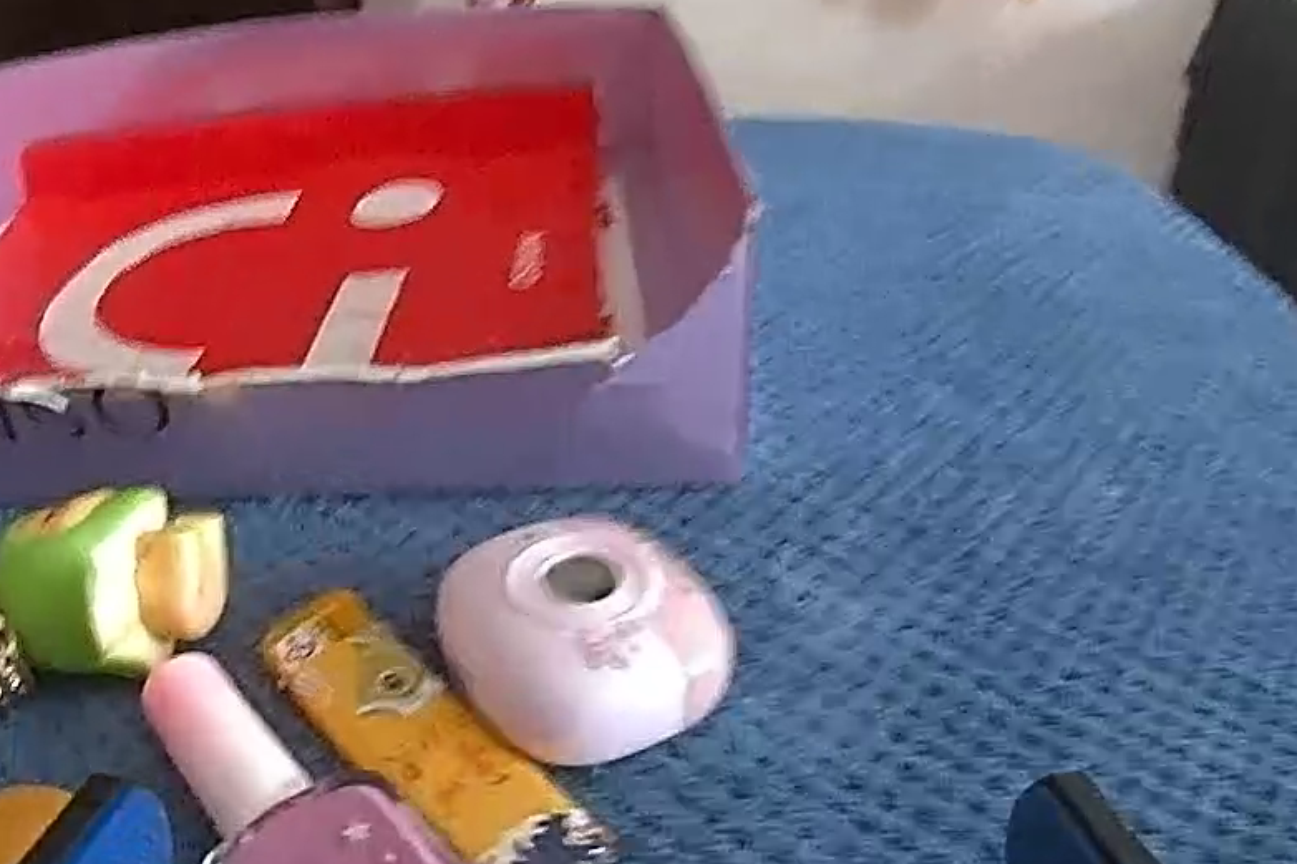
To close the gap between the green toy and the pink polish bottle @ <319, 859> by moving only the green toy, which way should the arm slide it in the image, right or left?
Right
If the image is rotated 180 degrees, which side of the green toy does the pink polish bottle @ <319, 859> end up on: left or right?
Left
